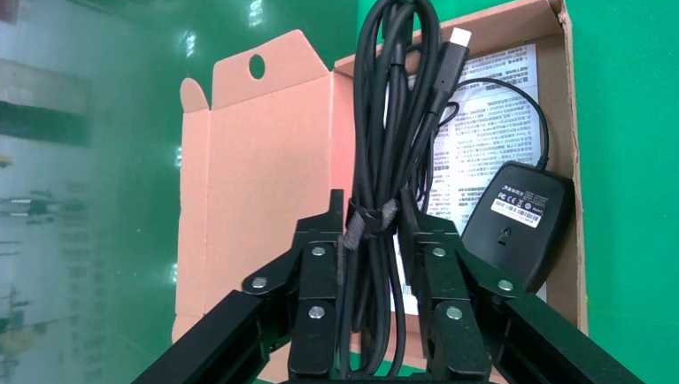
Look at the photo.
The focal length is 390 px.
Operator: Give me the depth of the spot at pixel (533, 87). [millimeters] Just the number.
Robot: 242
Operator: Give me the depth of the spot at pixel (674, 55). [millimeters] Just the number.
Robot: 208
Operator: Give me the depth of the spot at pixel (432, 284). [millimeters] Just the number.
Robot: 105
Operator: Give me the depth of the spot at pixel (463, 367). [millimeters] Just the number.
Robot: 79
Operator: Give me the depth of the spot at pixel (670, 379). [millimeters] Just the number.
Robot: 203
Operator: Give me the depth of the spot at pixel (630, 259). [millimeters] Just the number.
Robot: 216
